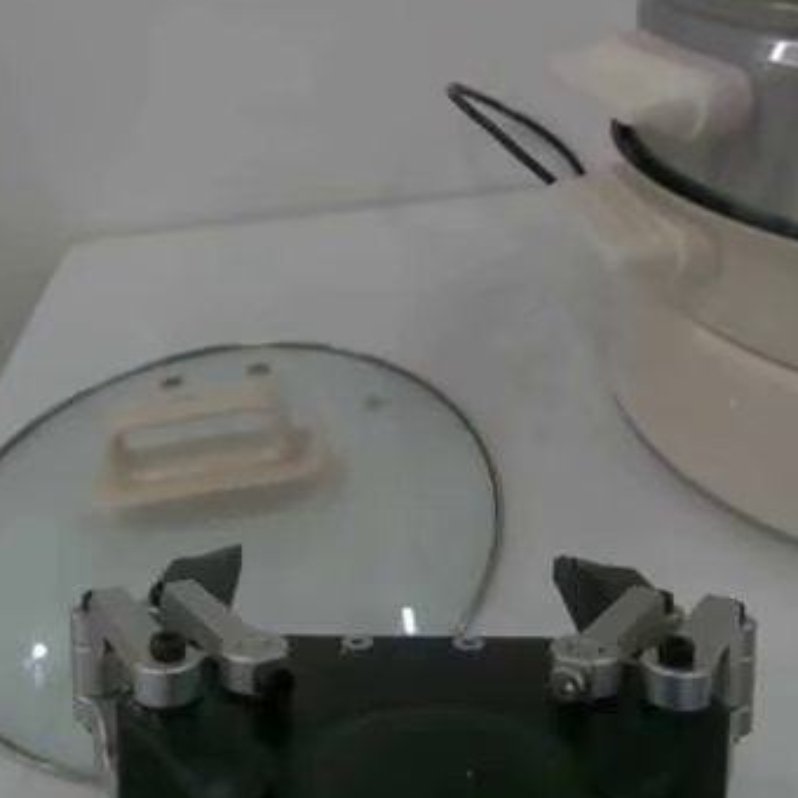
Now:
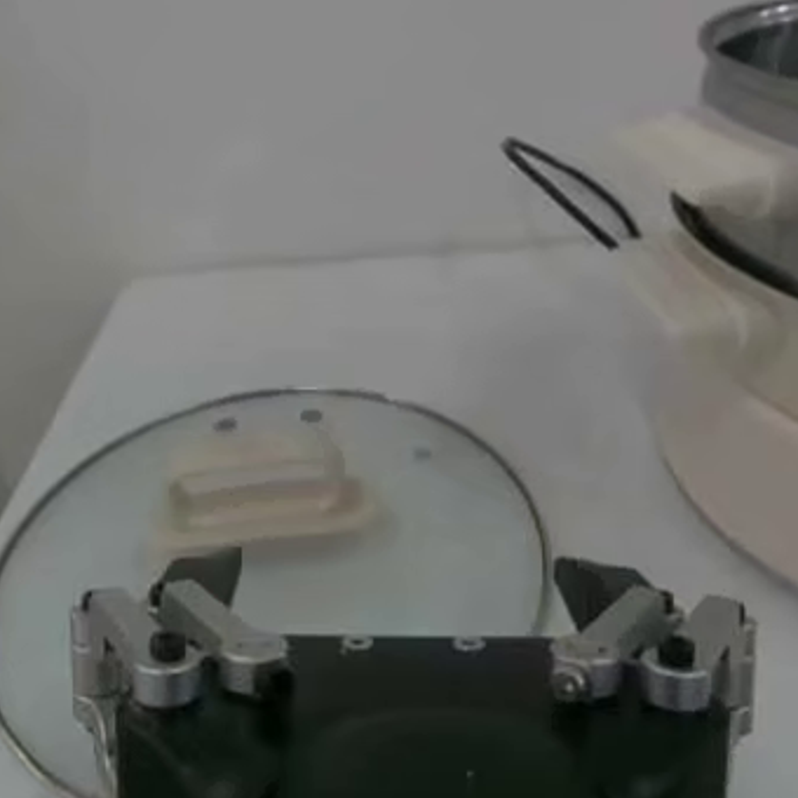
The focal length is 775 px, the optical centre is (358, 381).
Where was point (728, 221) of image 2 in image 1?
[664, 144]
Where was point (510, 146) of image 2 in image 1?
[456, 92]
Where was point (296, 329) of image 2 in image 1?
[243, 285]
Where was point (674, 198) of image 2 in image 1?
[613, 126]
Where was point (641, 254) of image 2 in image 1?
[583, 187]
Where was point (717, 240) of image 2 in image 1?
[655, 166]
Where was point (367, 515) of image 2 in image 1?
[316, 463]
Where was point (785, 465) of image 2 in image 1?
[729, 392]
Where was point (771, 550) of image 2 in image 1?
[718, 478]
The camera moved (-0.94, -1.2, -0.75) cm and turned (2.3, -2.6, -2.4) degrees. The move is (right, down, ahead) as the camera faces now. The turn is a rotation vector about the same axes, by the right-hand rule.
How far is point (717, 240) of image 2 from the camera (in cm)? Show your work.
Same point in image 1: (655, 166)
Lens distortion: small
Corrected for the turn = (655, 166) rotated by (-2.3, 2.6, 2.4) degrees = (701, 209)
Shift in y = 209 − 240 = -31 px
Pixels from centre = 209 − 381 = -172 px
Depth = (focal length × move down − pixels from centre × move ahead) ÷ shift = (775 × (-1.2) − (-172) × (-0.75)) ÷ (-31) = (-930 − 129) ÷ (-31) = -1059 ÷ (-31) = 34.2 cm
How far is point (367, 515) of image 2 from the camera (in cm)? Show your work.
Same point in image 1: (316, 463)
Lens distortion: small
Corrected for the turn = (316, 463) rotated by (-2.3, 2.6, 2.4) degrees = (347, 493)
Shift in y = 493 − 515 = -22 px
Pixels from centre = 493 − 381 = 112 px
Depth = (focal length × move down − pixels from centre × move ahead) ÷ shift = (775 × (-1.2) − 112 × (-0.75)) ÷ (-22) = (-930 − (-84)) ÷ (-22) = -846 ÷ (-22) = 38.5 cm
